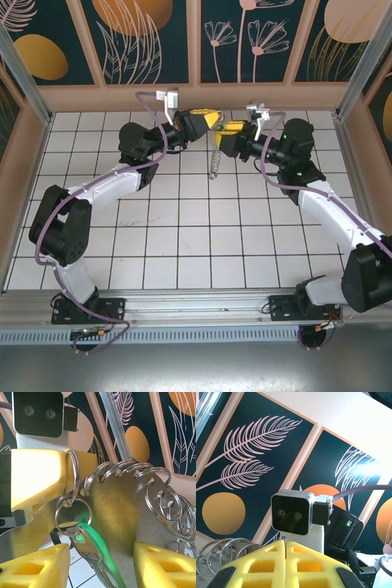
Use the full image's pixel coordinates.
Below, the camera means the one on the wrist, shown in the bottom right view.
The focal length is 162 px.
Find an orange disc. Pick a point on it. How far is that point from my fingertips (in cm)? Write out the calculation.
Where the fingertips would meet: at (284, 549), depth ≈ 9.4 cm
Orange disc: at (223, 513), depth ≈ 66.2 cm
Ahead = object depth − fingertip depth = 66.2 − 9.4 = 56.8 cm
Right of the fingertips ≈ -24.1 cm
Down from the fingertips ≈ 6.0 cm
Distance = √(ahead² + right² + down²) = √(56.8² + (-24.1)² + 6.0²) = 62.0 cm
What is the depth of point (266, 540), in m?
0.671
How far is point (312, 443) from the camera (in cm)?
65.7
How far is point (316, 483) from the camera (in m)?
0.664
